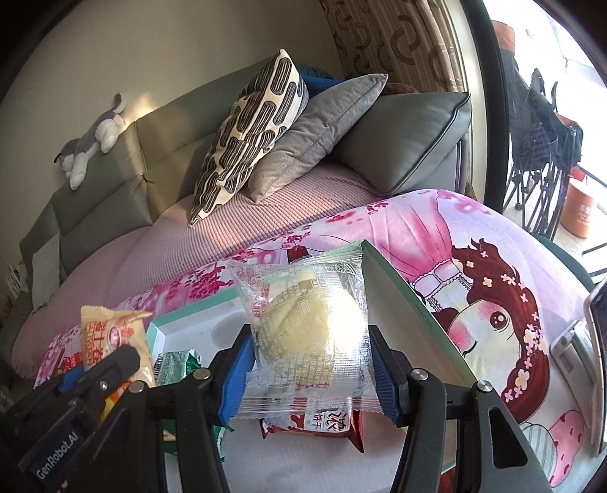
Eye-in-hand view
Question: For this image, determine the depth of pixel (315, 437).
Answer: 5.6 inches

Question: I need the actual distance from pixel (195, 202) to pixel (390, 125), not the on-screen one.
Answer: 18.5 inches

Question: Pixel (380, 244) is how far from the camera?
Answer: 11.4 inches

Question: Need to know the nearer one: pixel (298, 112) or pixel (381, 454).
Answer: Pixel (381, 454)

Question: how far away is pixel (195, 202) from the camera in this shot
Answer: 19.8 inches

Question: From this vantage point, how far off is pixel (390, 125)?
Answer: 15.2 inches

